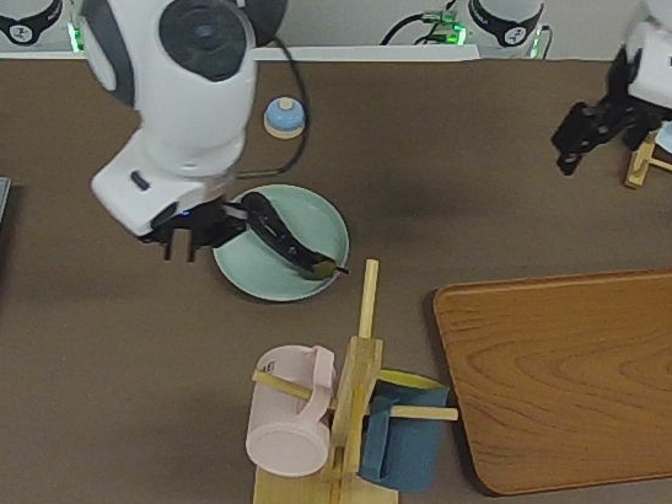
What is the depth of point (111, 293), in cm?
99.0
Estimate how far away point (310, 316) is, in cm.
97.8
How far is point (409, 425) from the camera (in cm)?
68.6
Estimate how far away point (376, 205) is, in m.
1.081
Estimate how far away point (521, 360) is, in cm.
93.8
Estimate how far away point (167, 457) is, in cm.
86.9
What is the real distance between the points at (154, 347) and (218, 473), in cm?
17.7
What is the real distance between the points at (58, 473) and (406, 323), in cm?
45.8
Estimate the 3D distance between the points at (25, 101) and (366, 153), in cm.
53.8
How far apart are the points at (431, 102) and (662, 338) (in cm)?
47.8
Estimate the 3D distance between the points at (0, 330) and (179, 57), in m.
0.567
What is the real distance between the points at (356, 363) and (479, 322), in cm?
43.4
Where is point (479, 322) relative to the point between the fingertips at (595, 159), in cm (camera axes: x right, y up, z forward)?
-9.3, -20.1, 12.3
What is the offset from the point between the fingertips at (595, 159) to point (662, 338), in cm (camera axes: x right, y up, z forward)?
13.9, -22.1, 12.1
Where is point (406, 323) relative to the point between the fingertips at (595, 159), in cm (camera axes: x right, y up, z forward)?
-18.6, -20.4, 13.2
